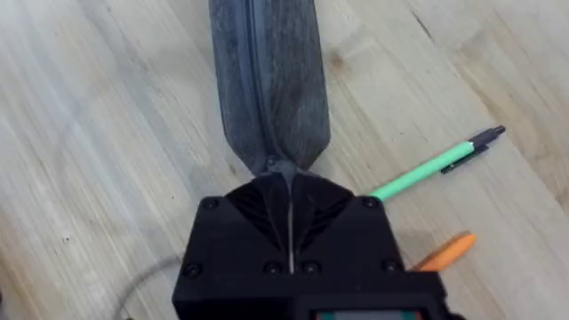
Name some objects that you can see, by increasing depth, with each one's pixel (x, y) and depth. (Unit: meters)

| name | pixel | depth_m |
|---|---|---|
| orange pen | [455, 248] | 0.252 |
| green pen | [461, 153] | 0.265 |

